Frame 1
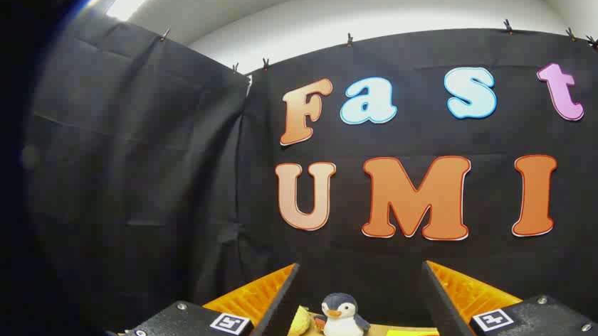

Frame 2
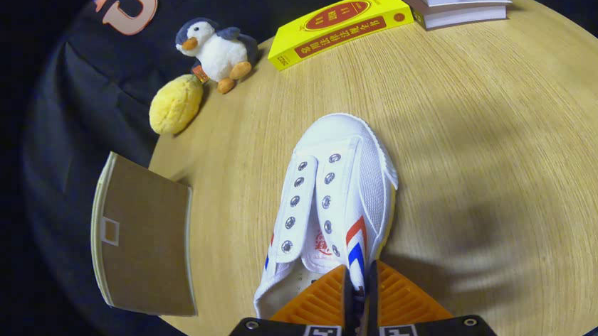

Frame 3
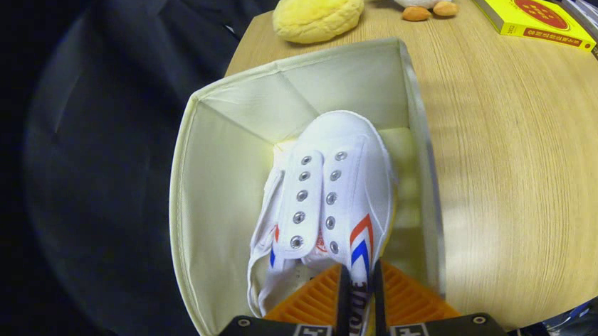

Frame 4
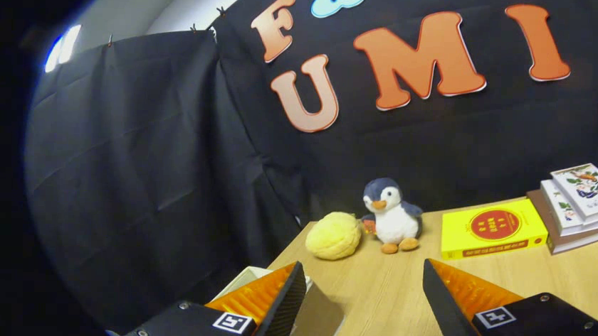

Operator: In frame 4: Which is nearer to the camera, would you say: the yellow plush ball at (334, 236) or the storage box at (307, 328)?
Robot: the storage box
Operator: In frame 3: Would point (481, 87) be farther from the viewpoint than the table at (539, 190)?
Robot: yes
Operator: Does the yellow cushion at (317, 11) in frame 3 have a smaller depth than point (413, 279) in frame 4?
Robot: yes
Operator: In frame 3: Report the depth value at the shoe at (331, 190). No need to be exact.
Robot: approximately 15cm
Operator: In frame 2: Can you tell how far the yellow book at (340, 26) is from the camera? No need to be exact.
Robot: approximately 32cm
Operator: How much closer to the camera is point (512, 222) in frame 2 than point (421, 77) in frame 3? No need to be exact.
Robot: 16cm
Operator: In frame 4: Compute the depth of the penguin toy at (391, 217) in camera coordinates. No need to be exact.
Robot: approximately 56cm
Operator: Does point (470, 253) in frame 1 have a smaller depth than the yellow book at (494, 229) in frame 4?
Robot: no
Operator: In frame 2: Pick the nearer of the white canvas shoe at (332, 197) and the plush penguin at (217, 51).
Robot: the white canvas shoe
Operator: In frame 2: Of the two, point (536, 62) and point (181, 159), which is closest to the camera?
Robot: point (536, 62)
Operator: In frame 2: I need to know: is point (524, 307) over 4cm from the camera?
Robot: yes
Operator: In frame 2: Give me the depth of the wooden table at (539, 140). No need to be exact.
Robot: approximately 13cm
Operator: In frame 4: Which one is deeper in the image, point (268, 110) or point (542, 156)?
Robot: point (268, 110)
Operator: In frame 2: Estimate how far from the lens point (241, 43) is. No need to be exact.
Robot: approximately 44cm
